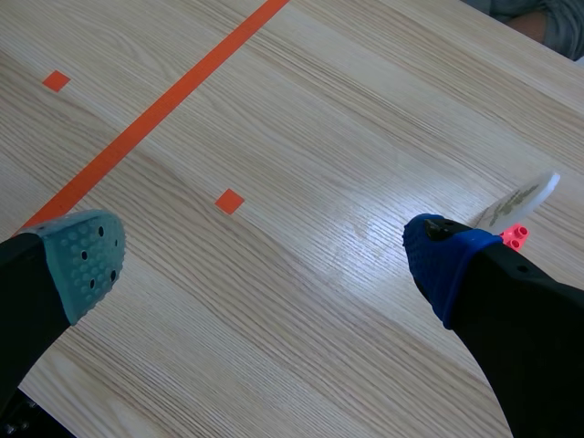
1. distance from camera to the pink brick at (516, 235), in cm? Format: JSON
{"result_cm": 32.3}
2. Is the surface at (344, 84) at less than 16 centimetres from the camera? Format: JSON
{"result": false}
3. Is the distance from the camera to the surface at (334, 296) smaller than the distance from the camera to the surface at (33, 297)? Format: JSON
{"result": false}
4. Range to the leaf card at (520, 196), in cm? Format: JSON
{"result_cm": 28.3}
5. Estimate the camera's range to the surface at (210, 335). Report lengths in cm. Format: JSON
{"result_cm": 28.7}
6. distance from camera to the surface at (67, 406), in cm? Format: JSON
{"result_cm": 25.9}
